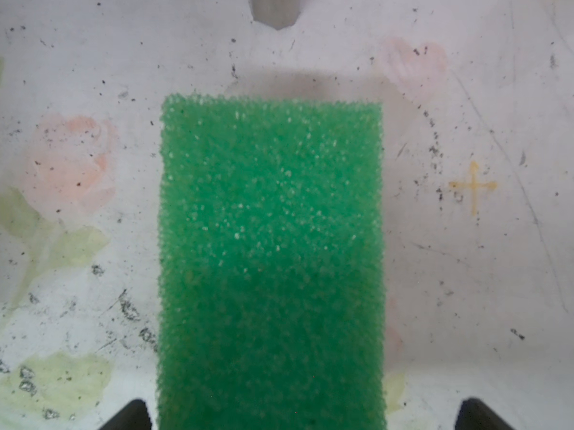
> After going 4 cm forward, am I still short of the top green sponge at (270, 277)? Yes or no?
no
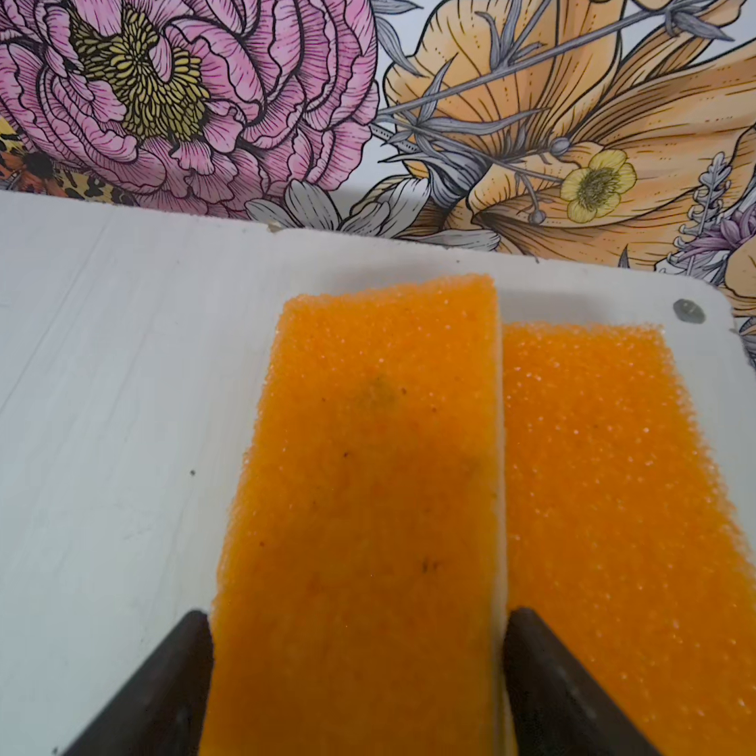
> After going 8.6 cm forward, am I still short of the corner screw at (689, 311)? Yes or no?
yes
